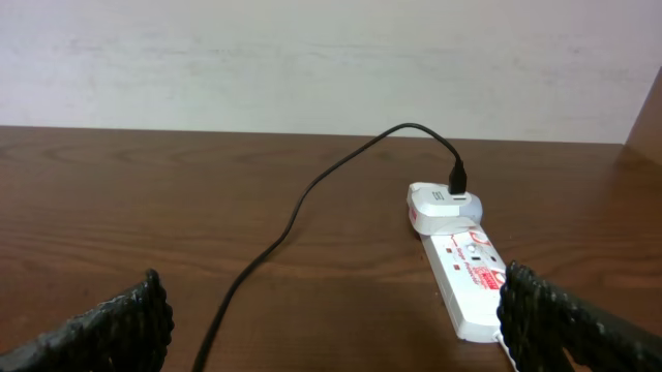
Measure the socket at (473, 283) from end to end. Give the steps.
Physical span ≈ 16.0 cm
Edges: (434, 183), (496, 341)
Span in pixels = √((496 - 434)² + (341 - 183)²) = 170 px
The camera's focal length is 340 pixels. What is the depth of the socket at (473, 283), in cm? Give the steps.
Distance from the camera = focal length · physical span / span in pixels = 340 · 16.0 / 170 = 32.0 cm
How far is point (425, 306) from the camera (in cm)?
29.5
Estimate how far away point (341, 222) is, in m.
0.40
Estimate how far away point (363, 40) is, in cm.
53.8
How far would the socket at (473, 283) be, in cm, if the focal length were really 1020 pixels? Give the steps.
Distance from the camera = focal length · physical span / span in pixels = 1020 · 16.0 / 170 = 96.0 cm
